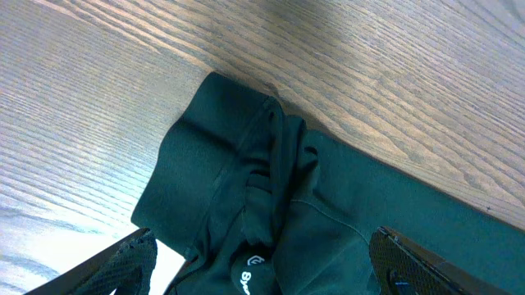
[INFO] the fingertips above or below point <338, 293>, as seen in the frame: above
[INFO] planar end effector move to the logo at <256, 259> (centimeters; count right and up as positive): [-0.7, -14.0]
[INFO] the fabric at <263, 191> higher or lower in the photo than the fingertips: higher
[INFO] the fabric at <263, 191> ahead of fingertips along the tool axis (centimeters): 14.2
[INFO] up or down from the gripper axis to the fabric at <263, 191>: down
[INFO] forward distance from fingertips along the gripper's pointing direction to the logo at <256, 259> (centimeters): 11.4
